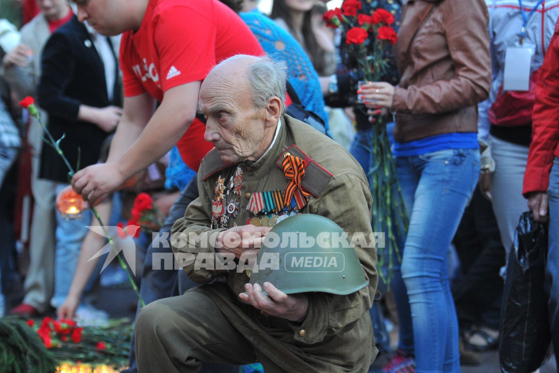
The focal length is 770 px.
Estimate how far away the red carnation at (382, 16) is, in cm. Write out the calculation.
Edge pixels: (371, 16), (393, 16)
True span ~ 10.9 cm
Span in pixels = 393 - 371 = 22 px
Depth = focal length * true span / span in pixels = 770 * 10.9 / 22 = 381.5 cm
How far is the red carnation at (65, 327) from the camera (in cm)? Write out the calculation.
Edge pixels: (53, 326), (77, 326)
True span ~ 14.6 cm
Span in pixels = 77 - 53 = 24 px
Depth = focal length * true span / span in pixels = 770 * 14.6 / 24 = 468.4 cm
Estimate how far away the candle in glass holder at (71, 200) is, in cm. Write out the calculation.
Edge pixels: (58, 193), (82, 216)
True span ~ 14.2 cm
Span in pixels = sqrt((82 - 58)**2 + (216 - 193)**2) = 33 px
Depth = focal length * true span / span in pixels = 770 * 14.2 / 33 = 331.3 cm
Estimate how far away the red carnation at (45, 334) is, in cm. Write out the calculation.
Edge pixels: (48, 316), (46, 348)
True span ~ 18.6 cm
Span in pixels = sqrt((48 - 46)**2 + (348 - 316)**2) = 32 px
Depth = focal length * true span / span in pixels = 770 * 18.6 / 32 = 447.6 cm
